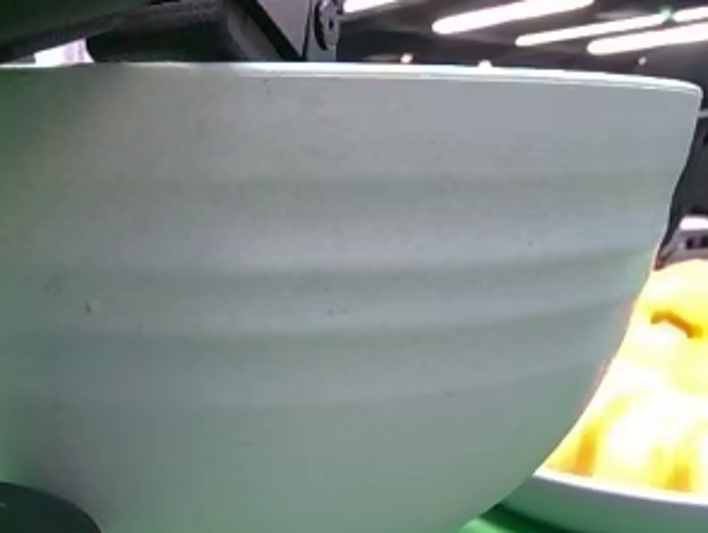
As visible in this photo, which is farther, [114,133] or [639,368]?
[639,368]

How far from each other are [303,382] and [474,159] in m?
0.029

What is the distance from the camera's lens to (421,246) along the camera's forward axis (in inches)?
3.85

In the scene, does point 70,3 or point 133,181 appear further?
point 133,181

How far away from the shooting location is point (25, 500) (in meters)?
0.089

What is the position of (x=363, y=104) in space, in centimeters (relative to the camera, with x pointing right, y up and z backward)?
(0.1, 1.5, -8.9)

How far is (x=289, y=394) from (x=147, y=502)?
0.83 inches

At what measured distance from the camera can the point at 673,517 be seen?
310mm

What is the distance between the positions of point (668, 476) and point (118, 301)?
0.969 feet

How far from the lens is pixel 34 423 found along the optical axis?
0.098 meters

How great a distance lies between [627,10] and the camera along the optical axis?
5668 millimetres

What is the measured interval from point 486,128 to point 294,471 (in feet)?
0.143

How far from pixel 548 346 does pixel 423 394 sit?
0.73 inches

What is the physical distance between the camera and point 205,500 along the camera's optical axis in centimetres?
10.6

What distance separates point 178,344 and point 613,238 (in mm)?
53

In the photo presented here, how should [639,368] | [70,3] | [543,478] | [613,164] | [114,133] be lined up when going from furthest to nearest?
[639,368] > [543,478] > [613,164] > [114,133] > [70,3]

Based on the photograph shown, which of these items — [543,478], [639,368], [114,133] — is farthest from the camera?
[639,368]

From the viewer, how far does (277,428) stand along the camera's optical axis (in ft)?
0.339

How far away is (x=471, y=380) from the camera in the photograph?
0.112 metres

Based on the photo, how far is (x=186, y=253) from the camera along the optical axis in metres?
0.091

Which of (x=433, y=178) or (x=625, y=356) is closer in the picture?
(x=433, y=178)

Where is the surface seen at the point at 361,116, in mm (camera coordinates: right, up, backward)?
(0, 14, -90)

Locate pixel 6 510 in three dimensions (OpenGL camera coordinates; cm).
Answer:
(-3.2, -2.3, -8.5)
